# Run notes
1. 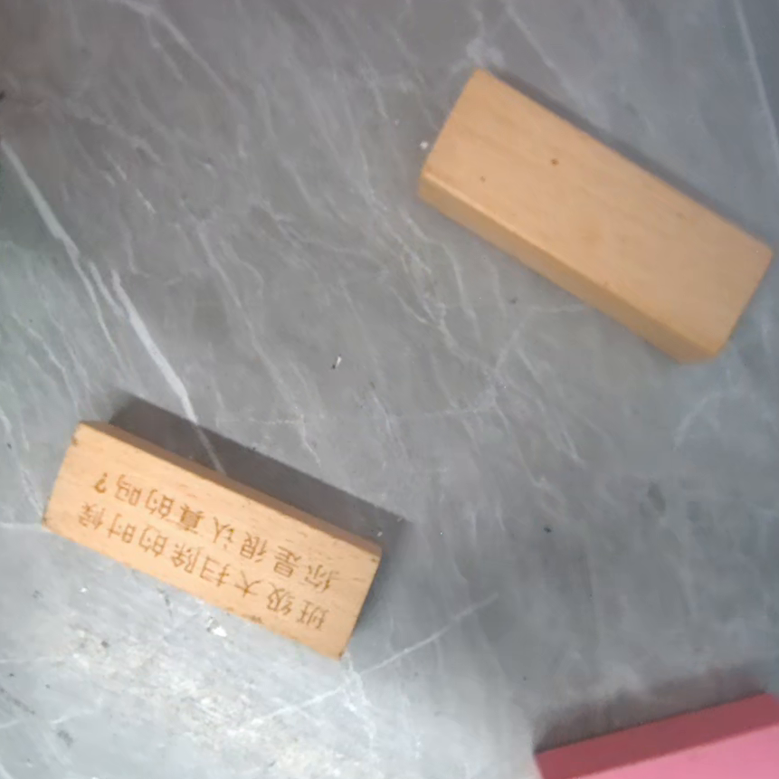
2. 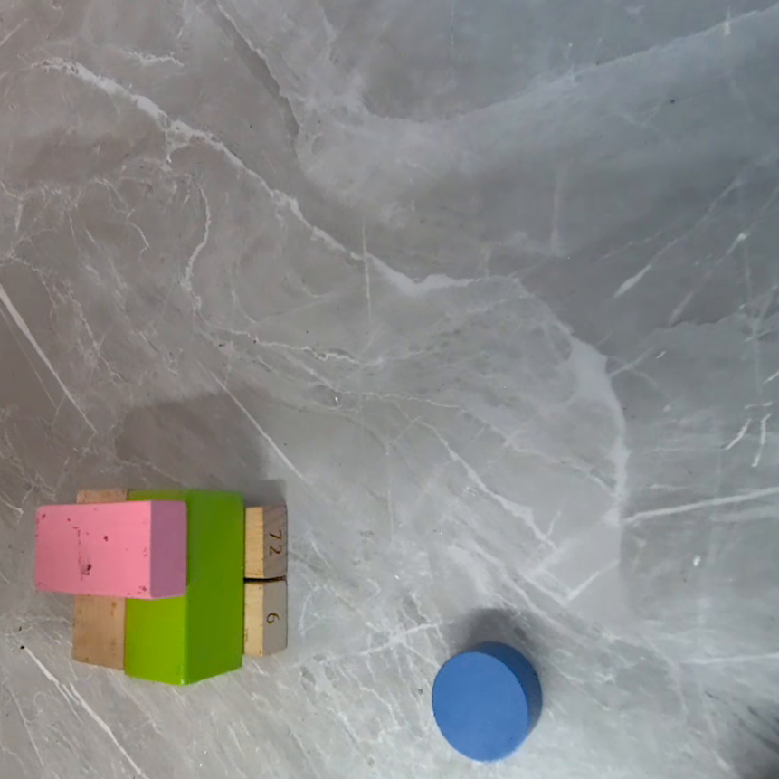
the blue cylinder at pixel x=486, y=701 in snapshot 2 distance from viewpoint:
177 mm.
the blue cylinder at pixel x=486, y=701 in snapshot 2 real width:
33 mm.
